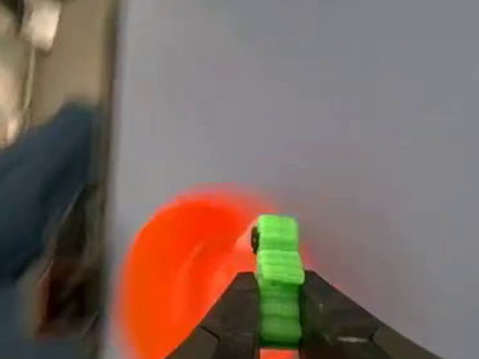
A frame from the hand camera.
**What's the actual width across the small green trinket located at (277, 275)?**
1.1 centimeters

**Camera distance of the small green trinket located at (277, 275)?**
9.9 centimeters

